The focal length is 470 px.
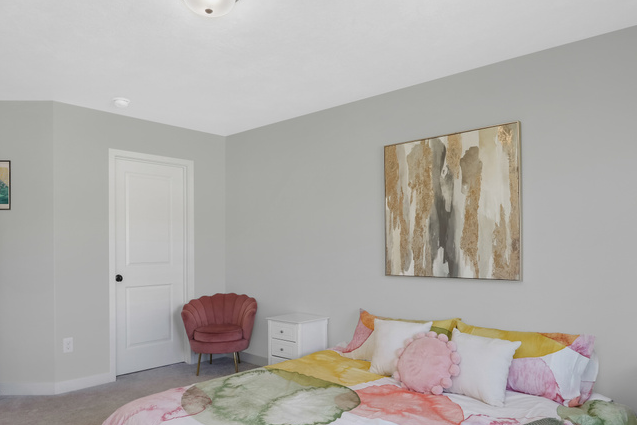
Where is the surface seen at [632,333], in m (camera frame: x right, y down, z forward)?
(1.75, 0.68, 2.59)

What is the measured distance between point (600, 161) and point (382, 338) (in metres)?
1.70

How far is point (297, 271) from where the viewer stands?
14.3 ft

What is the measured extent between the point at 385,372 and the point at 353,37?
2.08 metres

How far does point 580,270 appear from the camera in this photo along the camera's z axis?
9.13ft

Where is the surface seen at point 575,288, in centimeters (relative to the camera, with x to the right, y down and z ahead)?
(153, 46, 279)

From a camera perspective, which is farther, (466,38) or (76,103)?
(76,103)

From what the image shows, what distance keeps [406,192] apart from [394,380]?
142 centimetres

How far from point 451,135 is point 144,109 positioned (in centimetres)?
266

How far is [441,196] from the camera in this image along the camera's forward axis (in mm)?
3363

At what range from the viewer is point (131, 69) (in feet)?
10.8

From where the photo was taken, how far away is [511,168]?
10.0 feet

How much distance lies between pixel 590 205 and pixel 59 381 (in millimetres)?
4174

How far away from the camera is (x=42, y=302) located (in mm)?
3811

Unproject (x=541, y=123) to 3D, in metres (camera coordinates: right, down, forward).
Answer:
(1.39, -0.54, 2.99)

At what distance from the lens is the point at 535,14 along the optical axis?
101 inches

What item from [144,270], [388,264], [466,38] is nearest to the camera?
[466,38]

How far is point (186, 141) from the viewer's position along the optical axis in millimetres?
4884

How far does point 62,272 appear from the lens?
3.91m

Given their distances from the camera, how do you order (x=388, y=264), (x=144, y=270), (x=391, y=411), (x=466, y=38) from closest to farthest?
1. (x=391, y=411)
2. (x=466, y=38)
3. (x=388, y=264)
4. (x=144, y=270)

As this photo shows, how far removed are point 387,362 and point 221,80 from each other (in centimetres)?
233

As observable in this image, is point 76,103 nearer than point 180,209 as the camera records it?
Yes
